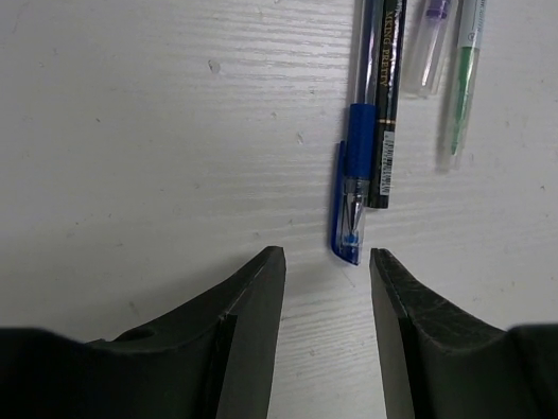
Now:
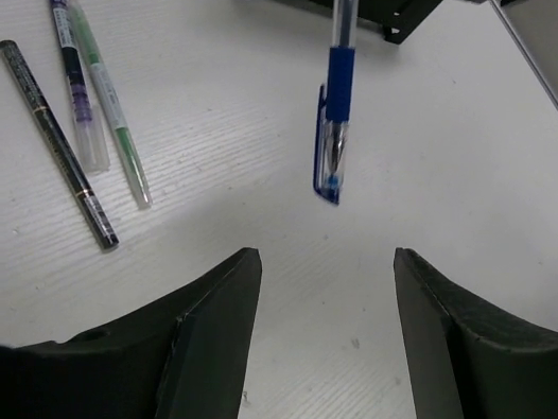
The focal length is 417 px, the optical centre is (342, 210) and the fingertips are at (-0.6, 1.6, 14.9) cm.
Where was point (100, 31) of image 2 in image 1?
out of view
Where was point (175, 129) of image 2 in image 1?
[524, 75]
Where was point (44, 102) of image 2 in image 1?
out of view
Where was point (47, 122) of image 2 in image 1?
[397, 1]
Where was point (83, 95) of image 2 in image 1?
out of view
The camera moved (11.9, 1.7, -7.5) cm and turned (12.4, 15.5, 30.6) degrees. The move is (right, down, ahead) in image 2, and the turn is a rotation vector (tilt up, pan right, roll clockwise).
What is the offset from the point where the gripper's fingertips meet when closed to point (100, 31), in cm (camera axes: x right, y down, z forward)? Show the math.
Same point in image 1: out of view, so can't triangulate
Estimated depth: about 28.8 cm
Right of the camera: about -17.0 cm
Down from the camera: about -12.6 cm
Offset = (right, down, depth) - fingertips = (-17.0, -12.6, 28.8) - (-0.6, 1.6, 14.9) = (-16.4, -14.2, 13.9) cm
Between the fingers? no
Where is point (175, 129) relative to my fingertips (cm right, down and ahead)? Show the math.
Same point in image 1: (524, 75)
Lens distortion: small
With the camera's turn undone = (524, 75) rotated by (-12.4, -15.5, -30.6) degrees = (340, 134)
Shift in x = 340 - 175 = 165 px
Pixels from centre = 340 - 342 = -2 px
Depth = (focal length * move right - pixels from centre * move ahead) / shift = (417 * 11.9 - (-2) * (-7.5)) / 165 = (4962.3 - 15) / 165 = 4947.3 / 165 = 30.0 cm
Right of the camera = (x - centre x) * depth / focal length = (175 - 342) * 30.0 / 417 = -12.0 cm
Down from the camera = (y - centre y) * depth / focal length = (129 - 210) * 30.0 / 417 = -5.8 cm
Offset = (right, down, depth) - fingertips = (-12.0, -5.8, 30.0) - (-0.6, 1.6, 14.9) = (-11.4, -7.4, 15.1) cm
Between the fingers? no
